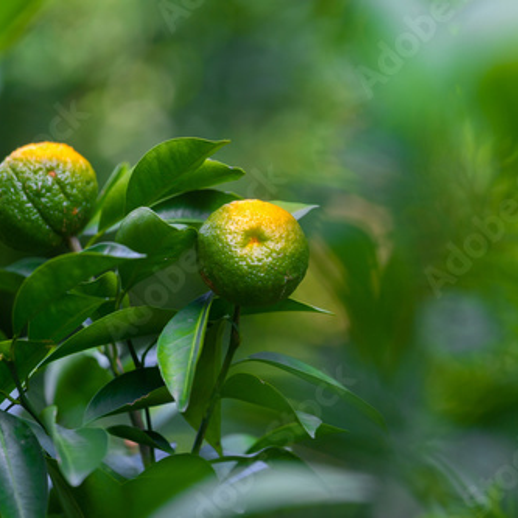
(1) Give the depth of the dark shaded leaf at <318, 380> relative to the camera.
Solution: Approximately 46.2 cm
